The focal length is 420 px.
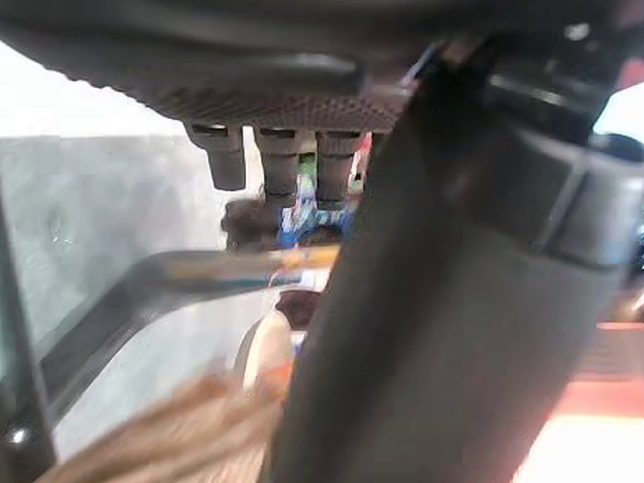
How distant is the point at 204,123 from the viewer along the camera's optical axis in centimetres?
8.9

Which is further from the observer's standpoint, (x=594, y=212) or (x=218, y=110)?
(x=218, y=110)

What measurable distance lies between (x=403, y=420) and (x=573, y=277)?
0.030 metres

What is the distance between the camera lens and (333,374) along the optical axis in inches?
2.67

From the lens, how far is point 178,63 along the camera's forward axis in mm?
57

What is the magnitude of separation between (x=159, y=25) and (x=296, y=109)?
0.106 feet

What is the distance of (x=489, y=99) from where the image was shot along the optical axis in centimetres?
5.3

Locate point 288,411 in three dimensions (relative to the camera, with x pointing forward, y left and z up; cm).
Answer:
(7.8, 0.6, -3.1)

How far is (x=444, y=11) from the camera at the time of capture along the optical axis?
0.049m

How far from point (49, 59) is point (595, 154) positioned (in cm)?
7.0

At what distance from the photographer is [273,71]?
58 mm

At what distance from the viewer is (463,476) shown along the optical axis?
62mm

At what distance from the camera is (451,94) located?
5.6cm

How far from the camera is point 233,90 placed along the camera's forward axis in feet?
0.218

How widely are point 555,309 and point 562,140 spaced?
2.0cm

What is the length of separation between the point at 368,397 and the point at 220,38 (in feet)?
0.177

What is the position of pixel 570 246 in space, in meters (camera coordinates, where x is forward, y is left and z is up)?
(0.049, -0.028, -0.001)

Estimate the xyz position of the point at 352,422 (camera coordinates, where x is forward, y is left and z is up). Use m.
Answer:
(0.067, -0.005, -0.028)

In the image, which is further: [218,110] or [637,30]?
[218,110]

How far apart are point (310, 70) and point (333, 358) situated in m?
0.043
